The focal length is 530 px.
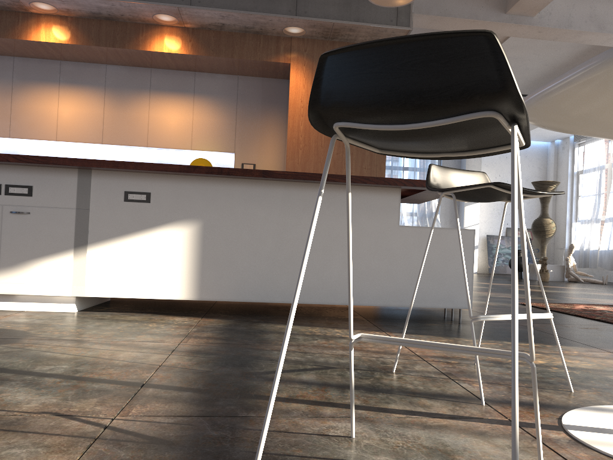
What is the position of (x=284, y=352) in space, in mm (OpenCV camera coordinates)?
(-82, 203, 970)

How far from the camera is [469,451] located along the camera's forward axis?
1.27 meters

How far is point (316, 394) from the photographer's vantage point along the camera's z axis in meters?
1.72

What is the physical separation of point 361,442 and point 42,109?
590 centimetres

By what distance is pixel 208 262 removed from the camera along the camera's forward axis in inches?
135

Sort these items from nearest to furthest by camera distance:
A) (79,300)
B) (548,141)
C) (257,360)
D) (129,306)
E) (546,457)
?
1. (546,457)
2. (257,360)
3. (79,300)
4. (129,306)
5. (548,141)

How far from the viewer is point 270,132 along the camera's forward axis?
6144mm

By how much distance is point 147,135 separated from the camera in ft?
19.6

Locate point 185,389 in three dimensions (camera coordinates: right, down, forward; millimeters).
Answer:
(-464, 476, 1712)

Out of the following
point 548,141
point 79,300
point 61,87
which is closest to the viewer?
point 79,300

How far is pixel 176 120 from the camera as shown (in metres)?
6.01

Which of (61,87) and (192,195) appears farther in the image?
(61,87)

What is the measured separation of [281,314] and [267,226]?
681 mm

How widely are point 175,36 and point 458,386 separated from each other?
4901mm

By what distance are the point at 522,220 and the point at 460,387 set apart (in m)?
1.06

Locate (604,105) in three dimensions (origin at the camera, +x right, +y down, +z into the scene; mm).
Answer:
(704, -349, 1357)

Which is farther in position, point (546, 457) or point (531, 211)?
point (531, 211)

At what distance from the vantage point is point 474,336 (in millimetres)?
1750

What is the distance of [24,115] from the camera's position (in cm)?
582

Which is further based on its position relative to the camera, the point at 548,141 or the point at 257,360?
the point at 548,141

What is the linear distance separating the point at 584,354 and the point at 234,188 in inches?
89.0

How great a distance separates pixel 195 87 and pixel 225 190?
3074mm

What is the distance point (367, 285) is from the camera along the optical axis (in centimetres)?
356
